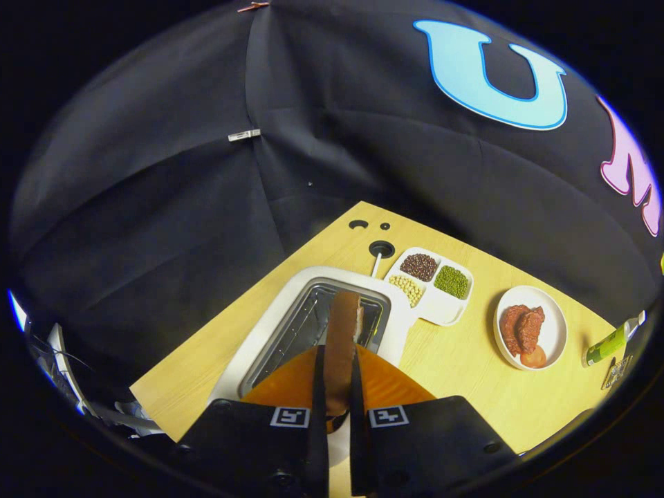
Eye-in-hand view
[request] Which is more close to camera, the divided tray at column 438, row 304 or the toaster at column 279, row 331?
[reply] I'd say the toaster.
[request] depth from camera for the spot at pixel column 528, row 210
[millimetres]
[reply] 351 millimetres.
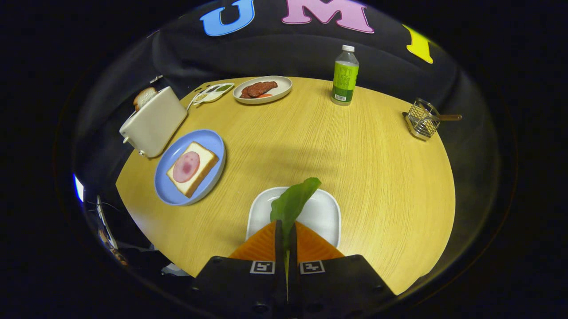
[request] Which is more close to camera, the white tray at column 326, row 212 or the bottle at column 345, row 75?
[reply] I'd say the white tray.
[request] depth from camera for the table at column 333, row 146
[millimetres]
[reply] 284 millimetres.
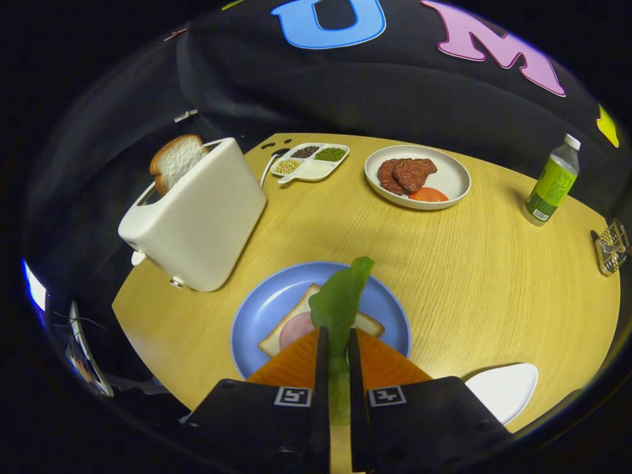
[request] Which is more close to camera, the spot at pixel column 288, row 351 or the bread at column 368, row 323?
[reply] I'd say the spot at pixel column 288, row 351.
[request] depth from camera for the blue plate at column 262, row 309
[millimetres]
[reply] 250 millimetres.
